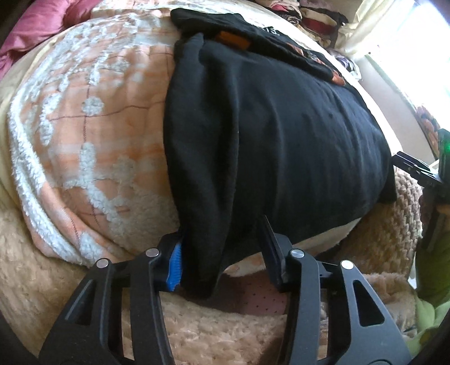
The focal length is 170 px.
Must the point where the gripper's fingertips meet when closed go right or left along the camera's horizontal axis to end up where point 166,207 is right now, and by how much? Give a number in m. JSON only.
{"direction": "left", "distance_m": 0.036}

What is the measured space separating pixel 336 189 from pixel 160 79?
7.80 inches

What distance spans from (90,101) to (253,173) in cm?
13.9

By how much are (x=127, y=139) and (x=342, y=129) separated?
0.755ft

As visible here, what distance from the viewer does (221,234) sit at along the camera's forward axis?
9.4 centimetres

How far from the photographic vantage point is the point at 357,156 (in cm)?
17.7

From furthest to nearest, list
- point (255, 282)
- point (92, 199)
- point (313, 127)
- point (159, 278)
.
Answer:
point (255, 282) > point (313, 127) > point (92, 199) > point (159, 278)

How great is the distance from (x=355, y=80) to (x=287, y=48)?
0.505m

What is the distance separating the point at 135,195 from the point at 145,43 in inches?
6.75

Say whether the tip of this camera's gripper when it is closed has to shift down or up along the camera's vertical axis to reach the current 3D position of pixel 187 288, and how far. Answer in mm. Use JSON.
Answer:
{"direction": "down", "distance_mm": 33}

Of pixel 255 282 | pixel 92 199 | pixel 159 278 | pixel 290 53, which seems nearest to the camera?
pixel 159 278

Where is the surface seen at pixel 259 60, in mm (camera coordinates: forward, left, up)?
(166, -41, 139)

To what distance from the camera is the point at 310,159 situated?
0.468ft

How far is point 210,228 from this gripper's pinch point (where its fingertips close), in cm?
4.2

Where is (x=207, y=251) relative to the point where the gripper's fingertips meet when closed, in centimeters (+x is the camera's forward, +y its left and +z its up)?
(-4.2, 0.9, -0.5)

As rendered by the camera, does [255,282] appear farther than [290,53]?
Yes

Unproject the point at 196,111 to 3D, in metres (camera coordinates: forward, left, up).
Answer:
(0.102, 0.017, 0.042)

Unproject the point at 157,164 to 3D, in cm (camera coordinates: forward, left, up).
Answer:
(10.5, 4.3, 0.9)

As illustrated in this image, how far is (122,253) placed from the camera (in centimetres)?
10.1

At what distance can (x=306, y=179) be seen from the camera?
0.459 feet

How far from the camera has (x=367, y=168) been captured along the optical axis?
7.45 inches

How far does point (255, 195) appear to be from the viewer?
118 millimetres

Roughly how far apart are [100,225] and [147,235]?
3.4 cm

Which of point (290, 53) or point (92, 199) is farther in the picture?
point (290, 53)

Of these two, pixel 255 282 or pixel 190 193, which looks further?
pixel 255 282

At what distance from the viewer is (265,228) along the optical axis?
9.8 centimetres

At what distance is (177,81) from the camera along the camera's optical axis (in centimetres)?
9.9
